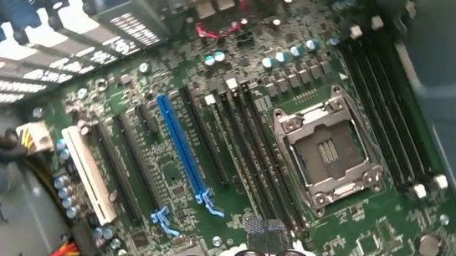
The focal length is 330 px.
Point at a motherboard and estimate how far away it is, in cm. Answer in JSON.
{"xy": [284, 120], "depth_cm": 29.0}
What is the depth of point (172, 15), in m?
0.28
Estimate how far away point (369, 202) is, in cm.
29.7
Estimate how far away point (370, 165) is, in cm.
29.1
